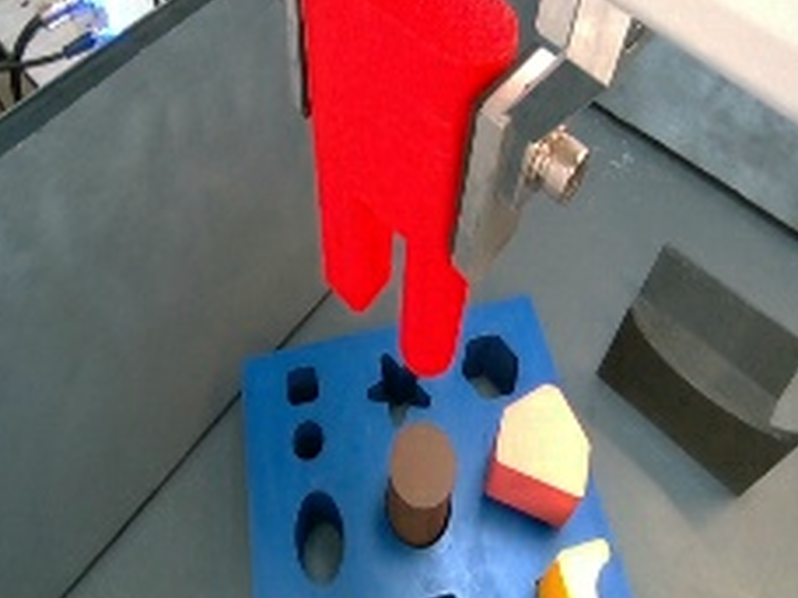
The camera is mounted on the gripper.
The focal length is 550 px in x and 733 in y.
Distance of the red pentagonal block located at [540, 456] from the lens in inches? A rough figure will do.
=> 13
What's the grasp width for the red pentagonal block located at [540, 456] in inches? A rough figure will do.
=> 2
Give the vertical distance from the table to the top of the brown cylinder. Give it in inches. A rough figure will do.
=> 4
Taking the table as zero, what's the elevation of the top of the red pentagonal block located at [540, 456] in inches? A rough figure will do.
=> 4
